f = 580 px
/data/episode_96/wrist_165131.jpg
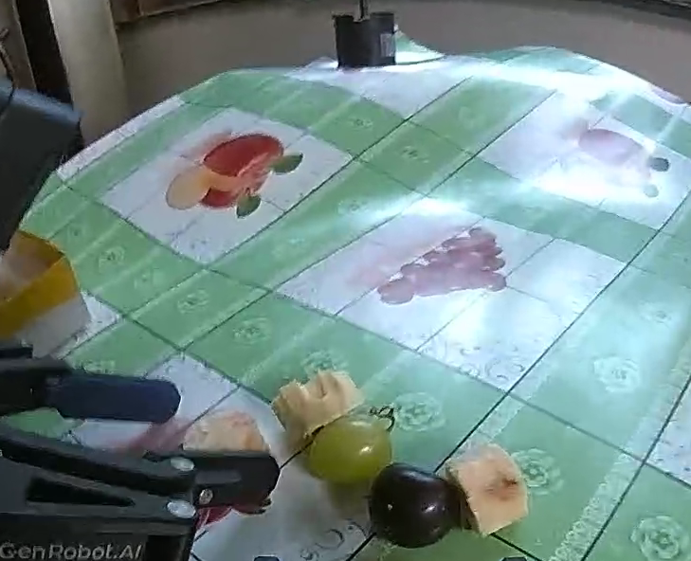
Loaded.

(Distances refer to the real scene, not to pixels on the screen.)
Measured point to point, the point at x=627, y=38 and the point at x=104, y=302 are 119.2cm apart.
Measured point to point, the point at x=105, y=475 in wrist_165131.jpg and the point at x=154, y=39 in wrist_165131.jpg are 213.7cm apart.
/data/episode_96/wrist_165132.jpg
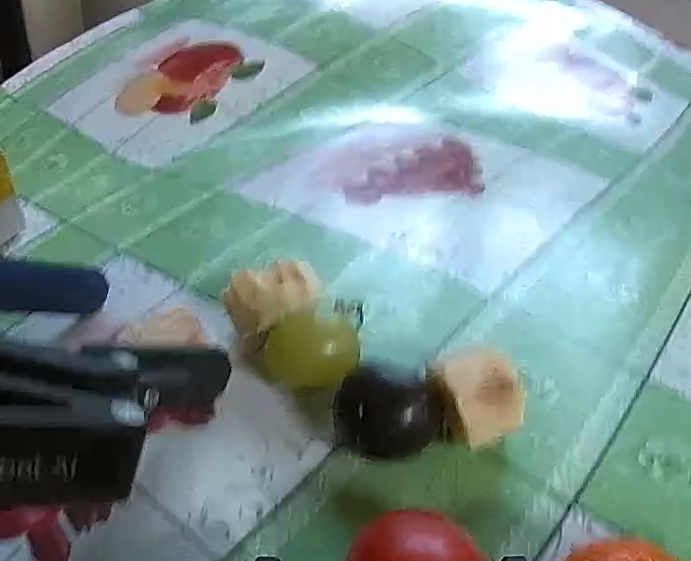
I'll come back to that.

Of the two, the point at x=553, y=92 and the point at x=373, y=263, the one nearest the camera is the point at x=373, y=263.
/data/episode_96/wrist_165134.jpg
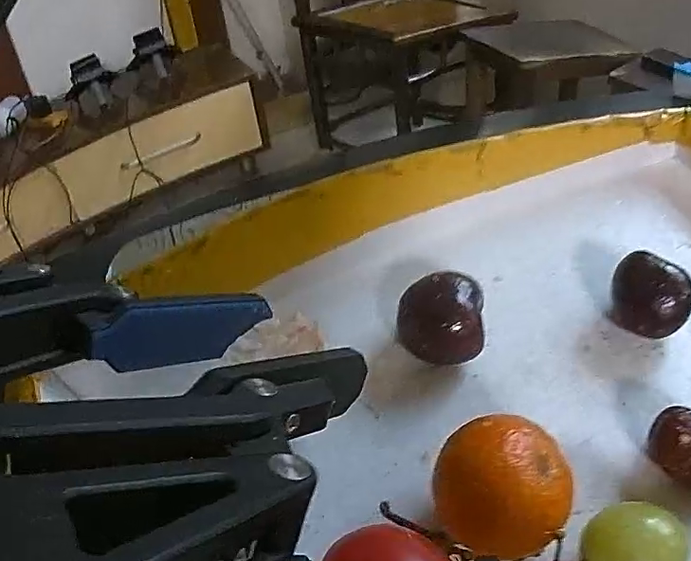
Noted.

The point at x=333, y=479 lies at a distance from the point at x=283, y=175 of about 17.5cm.
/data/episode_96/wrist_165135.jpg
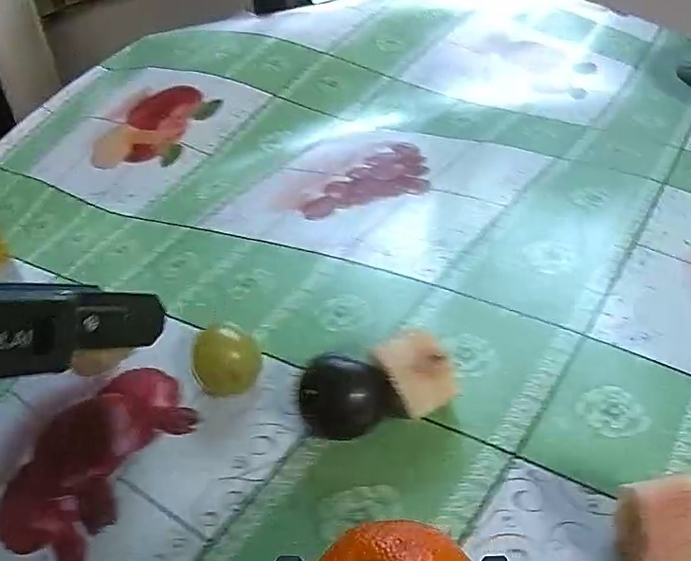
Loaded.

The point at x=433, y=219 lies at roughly 27.0cm from the camera.
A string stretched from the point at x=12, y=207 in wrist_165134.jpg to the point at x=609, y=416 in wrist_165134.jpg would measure 166.3cm.
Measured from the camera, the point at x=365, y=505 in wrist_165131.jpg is 18.9cm away.
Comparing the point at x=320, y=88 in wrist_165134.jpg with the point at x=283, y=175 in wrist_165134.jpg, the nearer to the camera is the point at x=283, y=175 in wrist_165134.jpg.
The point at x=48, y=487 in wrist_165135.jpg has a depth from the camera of 18.1cm.
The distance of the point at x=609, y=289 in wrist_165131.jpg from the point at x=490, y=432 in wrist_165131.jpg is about 12.4cm.
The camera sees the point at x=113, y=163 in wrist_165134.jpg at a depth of 152.7cm.
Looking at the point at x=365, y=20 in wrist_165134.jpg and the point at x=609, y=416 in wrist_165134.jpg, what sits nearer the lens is the point at x=609, y=416 in wrist_165134.jpg.
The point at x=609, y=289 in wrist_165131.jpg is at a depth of 28.4cm.
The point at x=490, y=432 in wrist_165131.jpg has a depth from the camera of 21.0cm.
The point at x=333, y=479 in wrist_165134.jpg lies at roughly 15.8cm from the camera.
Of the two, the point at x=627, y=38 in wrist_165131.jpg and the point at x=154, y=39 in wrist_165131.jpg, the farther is the point at x=154, y=39 in wrist_165131.jpg.
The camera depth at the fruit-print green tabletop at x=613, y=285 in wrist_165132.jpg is 21.3cm.
